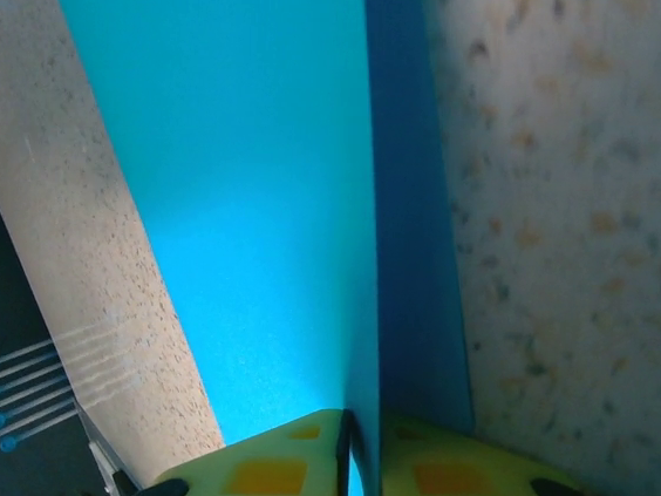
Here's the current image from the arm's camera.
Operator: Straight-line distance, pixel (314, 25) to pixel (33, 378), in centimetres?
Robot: Around 70.4 centimetres
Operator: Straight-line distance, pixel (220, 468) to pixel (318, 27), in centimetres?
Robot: Around 6.4 centimetres
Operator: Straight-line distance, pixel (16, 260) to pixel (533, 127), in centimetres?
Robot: Around 67.3 centimetres
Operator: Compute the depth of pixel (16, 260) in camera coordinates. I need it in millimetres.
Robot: Around 582 millimetres
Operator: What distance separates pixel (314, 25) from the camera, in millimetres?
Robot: Around 65 millimetres
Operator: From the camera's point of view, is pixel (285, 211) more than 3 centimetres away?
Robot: Yes
